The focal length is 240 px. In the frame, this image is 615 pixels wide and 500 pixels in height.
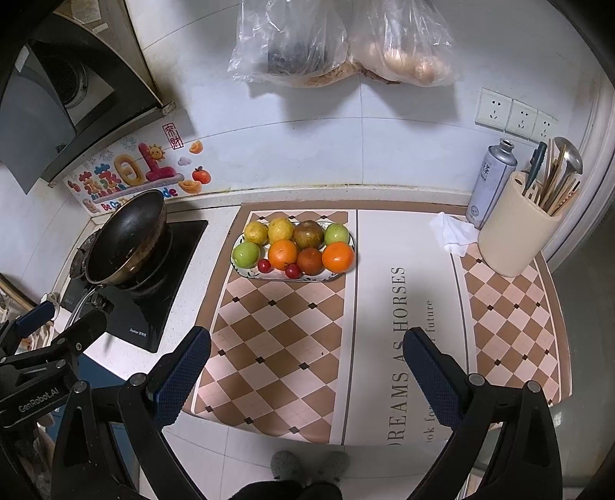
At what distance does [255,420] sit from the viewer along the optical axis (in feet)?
1.12

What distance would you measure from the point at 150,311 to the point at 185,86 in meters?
0.54

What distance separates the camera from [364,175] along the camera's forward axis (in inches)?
21.57

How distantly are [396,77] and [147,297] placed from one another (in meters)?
0.72

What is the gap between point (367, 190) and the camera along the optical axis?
571 mm

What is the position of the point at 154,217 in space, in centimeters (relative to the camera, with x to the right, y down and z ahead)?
(-42.5, -12.3, 56.2)

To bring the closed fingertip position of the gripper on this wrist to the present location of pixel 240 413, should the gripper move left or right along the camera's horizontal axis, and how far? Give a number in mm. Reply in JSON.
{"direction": "left", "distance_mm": 117}

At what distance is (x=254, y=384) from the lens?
38.1cm

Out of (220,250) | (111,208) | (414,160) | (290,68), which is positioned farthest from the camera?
(111,208)

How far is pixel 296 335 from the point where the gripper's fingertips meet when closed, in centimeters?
31.4

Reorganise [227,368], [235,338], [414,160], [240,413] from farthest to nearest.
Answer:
[414,160] > [235,338] > [227,368] > [240,413]

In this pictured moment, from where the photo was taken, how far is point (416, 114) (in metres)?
0.39

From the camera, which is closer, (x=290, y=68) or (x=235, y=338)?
(x=290, y=68)

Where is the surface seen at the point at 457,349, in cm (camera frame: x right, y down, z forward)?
(28.3, 16.3, 35.4)

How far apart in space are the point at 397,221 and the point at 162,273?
621 millimetres

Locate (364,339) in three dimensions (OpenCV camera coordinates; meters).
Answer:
(0.106, 0.139, 0.402)

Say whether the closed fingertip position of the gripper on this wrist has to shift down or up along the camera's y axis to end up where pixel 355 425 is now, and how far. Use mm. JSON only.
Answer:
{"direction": "down", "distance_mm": 232}

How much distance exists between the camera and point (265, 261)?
491mm

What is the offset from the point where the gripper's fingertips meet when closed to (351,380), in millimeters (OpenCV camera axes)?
(76, 166, 235)

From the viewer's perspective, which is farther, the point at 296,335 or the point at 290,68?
the point at 296,335

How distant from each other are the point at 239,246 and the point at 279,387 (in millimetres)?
296

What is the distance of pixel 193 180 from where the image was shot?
2.022 ft

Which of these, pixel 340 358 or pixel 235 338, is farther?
pixel 235 338

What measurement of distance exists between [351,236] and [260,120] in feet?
1.11

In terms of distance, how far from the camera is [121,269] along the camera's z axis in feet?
1.29

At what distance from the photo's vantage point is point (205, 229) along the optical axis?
63.4cm

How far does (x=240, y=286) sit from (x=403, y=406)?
404 mm
